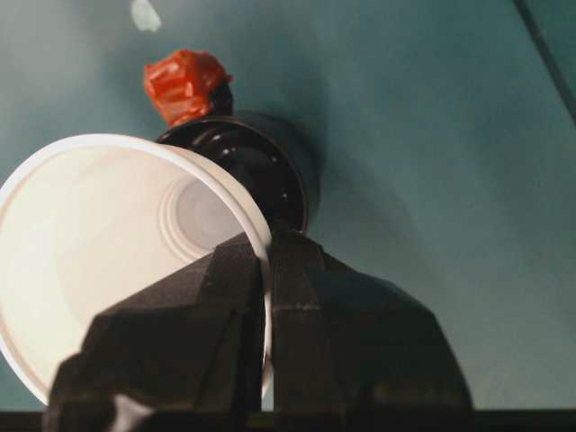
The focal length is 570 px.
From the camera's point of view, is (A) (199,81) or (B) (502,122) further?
(B) (502,122)

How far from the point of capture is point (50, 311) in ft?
0.474

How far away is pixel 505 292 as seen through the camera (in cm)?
27.9

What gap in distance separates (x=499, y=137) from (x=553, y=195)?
3.8cm

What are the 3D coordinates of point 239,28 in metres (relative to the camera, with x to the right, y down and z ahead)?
(-0.029, -0.103, 0.270)

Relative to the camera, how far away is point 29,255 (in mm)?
141

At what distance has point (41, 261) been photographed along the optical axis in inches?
5.68

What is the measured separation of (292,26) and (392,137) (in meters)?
0.071

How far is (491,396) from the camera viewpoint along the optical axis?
29.3 cm

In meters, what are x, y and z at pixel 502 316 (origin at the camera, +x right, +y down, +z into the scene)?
(0.102, 0.037, 0.282)

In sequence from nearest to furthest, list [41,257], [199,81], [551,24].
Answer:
1. [41,257]
2. [199,81]
3. [551,24]

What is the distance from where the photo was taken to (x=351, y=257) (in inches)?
11.26

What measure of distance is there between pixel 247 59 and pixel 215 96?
5.5cm

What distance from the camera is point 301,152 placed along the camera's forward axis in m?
0.247

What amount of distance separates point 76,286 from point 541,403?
24.4 cm

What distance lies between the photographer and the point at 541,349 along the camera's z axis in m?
0.283

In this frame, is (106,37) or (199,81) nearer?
(199,81)
